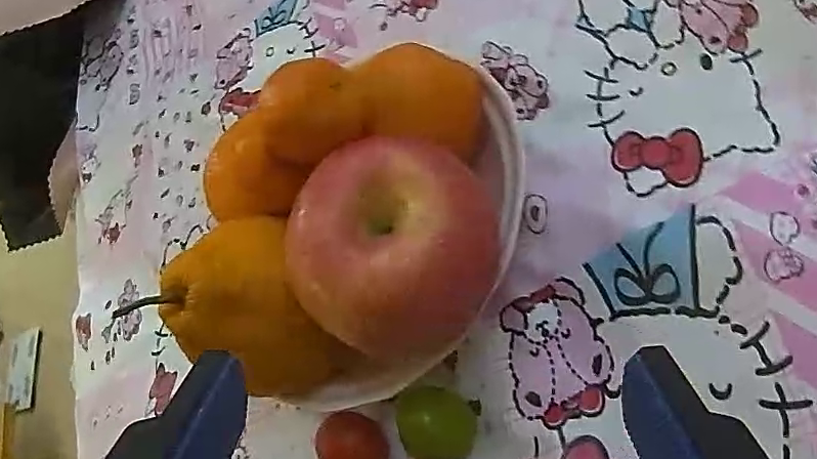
Operator: To grasp the red apple, what opening width is needed, in mm? Number only.
Robot: 79
Operator: Could you tell me how far apart the green lime near <438, 420> and the white bowl near <501, 162> really are, in mm? Number only.
Robot: 118
Operator: what is distance of the red apple to the camera
(Unit: mm) Number only.
Robot: 221
